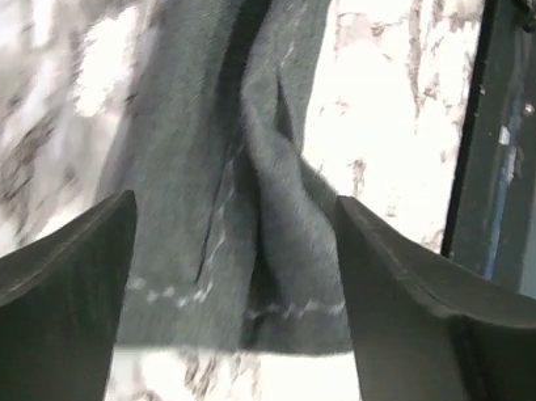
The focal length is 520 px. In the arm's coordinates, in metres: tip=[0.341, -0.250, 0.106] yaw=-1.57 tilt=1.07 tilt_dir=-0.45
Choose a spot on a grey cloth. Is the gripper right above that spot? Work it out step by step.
Grey cloth: at (235, 269)
Where the gripper would land: (111, 194)
Error right in the image ≈ 0.054 m
Error up in the image ≈ -0.036 m
Image right, in the arm's axes = (cos(yaw), sin(yaw)) = (cos(-1.57), sin(-1.57)) = (0.001, -1.000)
Image up, in the arm's axes = (-sin(yaw), cos(yaw)) = (1.000, 0.001)
Move = error right * image right + error up * image up = 0.054 * (0.001, -1.000) + (-0.036) * (1.000, 0.001) = (-0.036, -0.054) m
Goal = tip + move = (0.341, -0.250) + (-0.036, -0.054) = (0.305, -0.304) m
Distance to move = sqrt((-0.036)^2 + (-0.054)^2) = 0.065 m
Lined up (within 0.02 m)? 0.065 >= 0.02, so no
